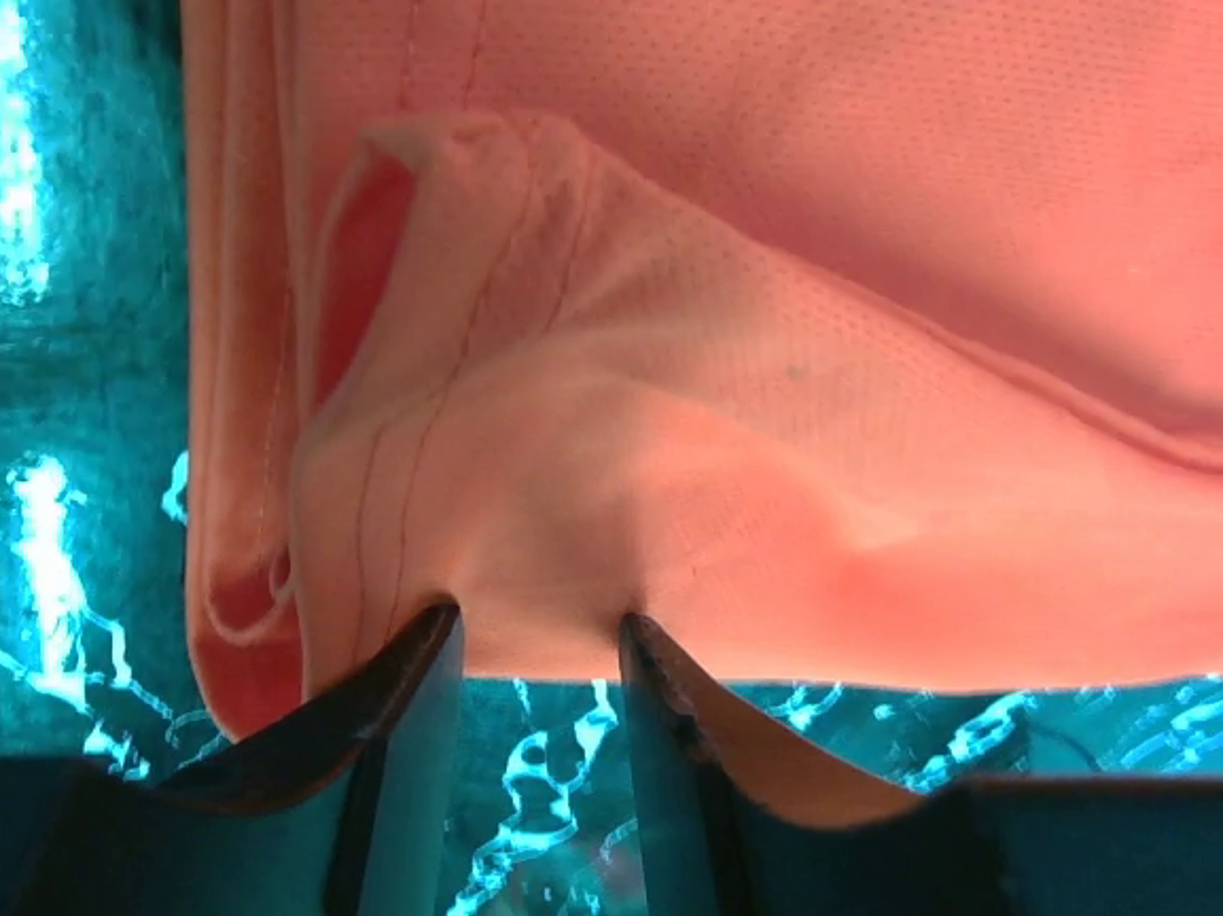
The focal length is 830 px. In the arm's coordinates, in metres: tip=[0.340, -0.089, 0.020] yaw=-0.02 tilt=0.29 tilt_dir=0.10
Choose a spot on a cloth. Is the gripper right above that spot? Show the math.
Cloth: at (783, 329)
Going straight down, the gripper lands at: (537, 623)
Gap right in the picture ≈ 0.034 m
Gap up in the picture ≈ 0.059 m
Picture right, in the arm's axes = (cos(yaw), sin(yaw)) = (cos(-0.02), sin(-0.02)) = (1.000, -0.020)
Picture up, in the arm's axes = (-sin(yaw), cos(yaw)) = (0.020, 1.000)
Move = gap right × picture right + gap up × picture up = 0.034 × (1.000, -0.020) + 0.059 × (0.020, 1.000) = (0.035, 0.058) m
Goal = tip + move = (0.340, -0.089) + (0.035, 0.058) = (0.375, -0.031) m
Length of the move = √(0.035² + 0.058²) = 0.068 m
Lined up (within 0.02 m)? 0.068 ≥ 0.02, so no
